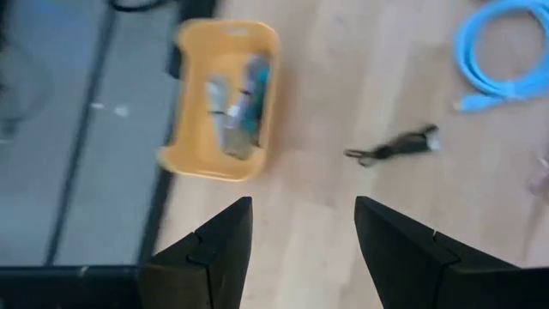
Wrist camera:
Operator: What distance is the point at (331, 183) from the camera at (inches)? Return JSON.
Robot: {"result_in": 15.5}
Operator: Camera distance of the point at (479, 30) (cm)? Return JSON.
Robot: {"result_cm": 35.9}
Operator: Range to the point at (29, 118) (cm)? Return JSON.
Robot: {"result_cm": 162.4}
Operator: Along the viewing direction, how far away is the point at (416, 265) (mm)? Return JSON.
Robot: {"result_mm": 67}
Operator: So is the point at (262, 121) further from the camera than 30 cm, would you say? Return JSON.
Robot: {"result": true}
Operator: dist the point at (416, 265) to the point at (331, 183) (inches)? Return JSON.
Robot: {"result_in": 13.0}
